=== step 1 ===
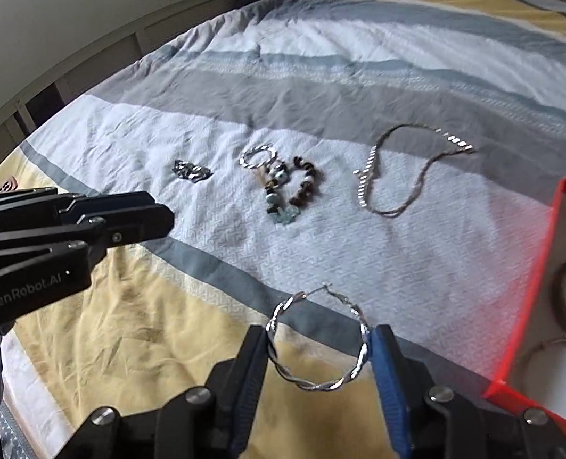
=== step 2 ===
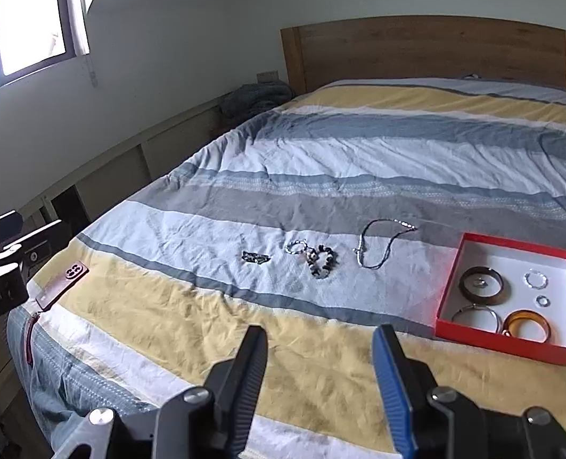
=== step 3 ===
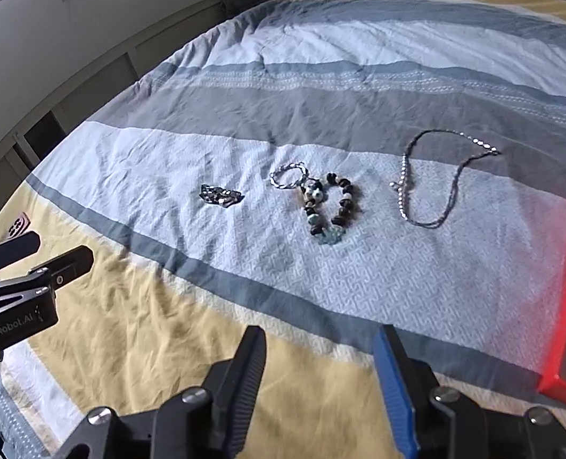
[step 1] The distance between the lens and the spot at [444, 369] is 17.0 cm.
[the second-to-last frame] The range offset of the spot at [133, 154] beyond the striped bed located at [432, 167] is 80.3 cm.
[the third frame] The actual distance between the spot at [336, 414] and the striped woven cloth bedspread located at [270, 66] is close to 61.8 cm.
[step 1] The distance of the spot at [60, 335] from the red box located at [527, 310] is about 37.4 cm.
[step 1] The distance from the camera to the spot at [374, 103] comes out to 38.5 cm.
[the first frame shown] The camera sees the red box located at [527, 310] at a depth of 15.4 cm.
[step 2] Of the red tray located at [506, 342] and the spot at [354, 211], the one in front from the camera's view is the red tray located at [506, 342].
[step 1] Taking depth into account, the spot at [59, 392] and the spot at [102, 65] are 145.3 cm apart.
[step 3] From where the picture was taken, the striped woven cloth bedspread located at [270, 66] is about 60.4 cm away.
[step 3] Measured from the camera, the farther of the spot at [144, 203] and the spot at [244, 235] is the spot at [144, 203].
